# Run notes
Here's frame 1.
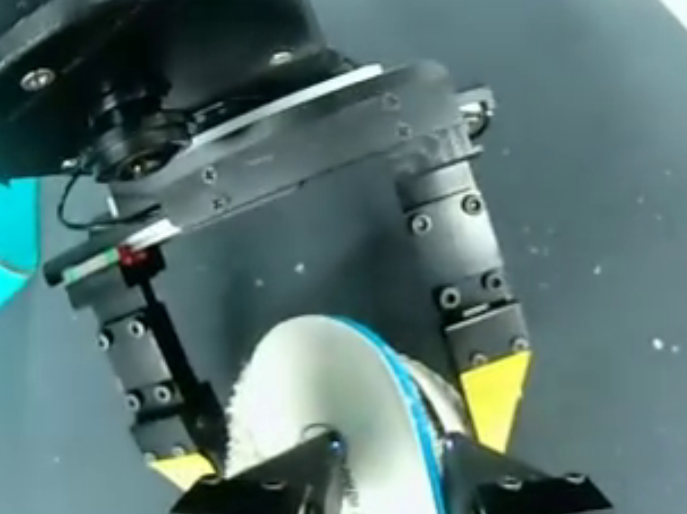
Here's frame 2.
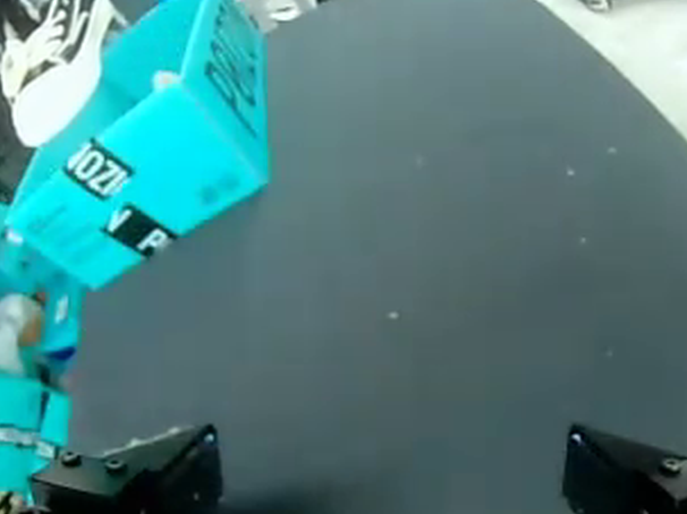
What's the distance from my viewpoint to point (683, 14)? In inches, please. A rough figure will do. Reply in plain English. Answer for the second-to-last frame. Its depth is about 37 in.
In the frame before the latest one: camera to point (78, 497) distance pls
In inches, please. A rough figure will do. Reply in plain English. Estimated at 7 in.
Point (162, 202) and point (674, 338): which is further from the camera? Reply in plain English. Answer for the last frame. Point (162, 202) is more distant.
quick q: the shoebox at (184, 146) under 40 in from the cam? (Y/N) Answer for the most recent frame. Y.
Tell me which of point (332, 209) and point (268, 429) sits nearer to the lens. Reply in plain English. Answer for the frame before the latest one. Should be point (268, 429).
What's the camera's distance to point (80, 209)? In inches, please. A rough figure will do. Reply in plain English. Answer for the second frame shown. It's 18 in away.
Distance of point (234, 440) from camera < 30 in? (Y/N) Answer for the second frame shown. Y.
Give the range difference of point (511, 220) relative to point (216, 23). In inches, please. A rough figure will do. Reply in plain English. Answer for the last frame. Looks like -8 in.
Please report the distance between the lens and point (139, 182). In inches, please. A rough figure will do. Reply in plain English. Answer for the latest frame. It's roughly 18 in from the lens.
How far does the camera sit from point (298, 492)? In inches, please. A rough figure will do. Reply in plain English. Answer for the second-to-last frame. Close to 3 in.
